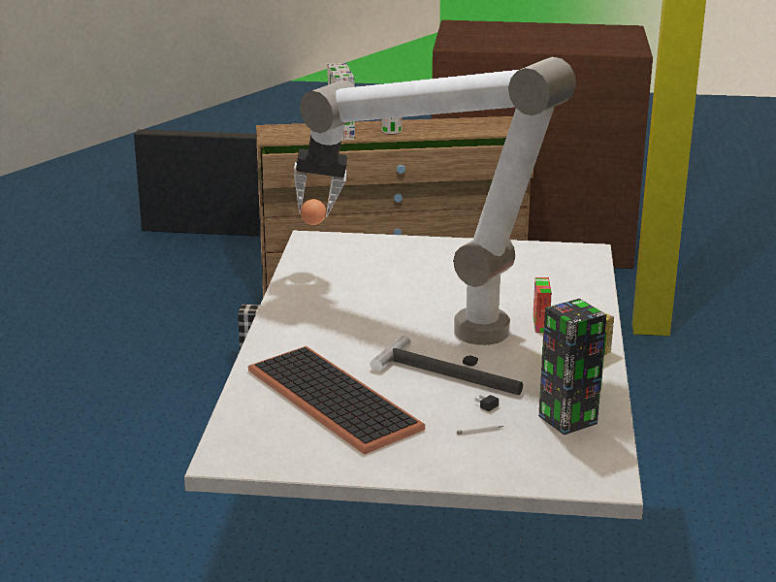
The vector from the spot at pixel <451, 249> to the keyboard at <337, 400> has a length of 74 centimeters.
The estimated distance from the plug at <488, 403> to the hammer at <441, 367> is 15 centimeters.
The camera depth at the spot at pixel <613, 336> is 254 centimeters.
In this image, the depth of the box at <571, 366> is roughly 215 centimeters.
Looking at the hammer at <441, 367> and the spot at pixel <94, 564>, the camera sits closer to the hammer at <441, 367>.
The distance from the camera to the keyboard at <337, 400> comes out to 228 centimeters.
